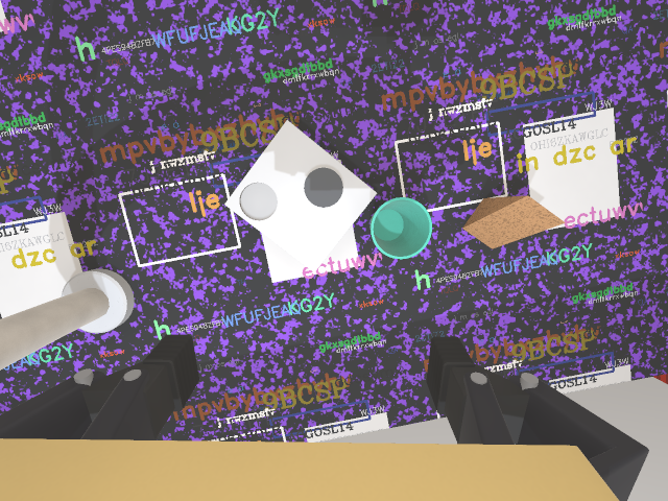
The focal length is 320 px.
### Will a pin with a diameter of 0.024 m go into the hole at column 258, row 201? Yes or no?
Yes

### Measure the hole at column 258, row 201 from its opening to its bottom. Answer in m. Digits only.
0.006

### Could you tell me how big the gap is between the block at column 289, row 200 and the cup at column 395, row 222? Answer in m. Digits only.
0.014

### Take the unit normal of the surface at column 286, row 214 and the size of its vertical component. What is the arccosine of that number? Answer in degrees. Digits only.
0

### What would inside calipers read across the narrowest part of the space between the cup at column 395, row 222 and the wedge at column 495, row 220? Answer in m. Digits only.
0.084

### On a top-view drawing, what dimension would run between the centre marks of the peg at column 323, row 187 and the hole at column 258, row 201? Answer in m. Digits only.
0.090

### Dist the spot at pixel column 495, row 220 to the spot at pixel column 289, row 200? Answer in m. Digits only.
0.274

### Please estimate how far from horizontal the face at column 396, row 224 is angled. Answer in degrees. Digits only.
0

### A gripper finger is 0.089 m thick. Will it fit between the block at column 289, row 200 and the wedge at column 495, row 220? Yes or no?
Yes

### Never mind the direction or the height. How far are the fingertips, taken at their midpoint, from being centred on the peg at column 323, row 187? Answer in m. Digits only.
0.084

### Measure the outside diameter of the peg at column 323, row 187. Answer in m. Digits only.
0.052

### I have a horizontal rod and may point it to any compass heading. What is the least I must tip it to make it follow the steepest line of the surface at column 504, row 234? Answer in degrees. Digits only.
63

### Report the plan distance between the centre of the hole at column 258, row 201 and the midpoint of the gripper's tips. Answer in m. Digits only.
0.106

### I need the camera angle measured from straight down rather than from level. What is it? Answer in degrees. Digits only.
8

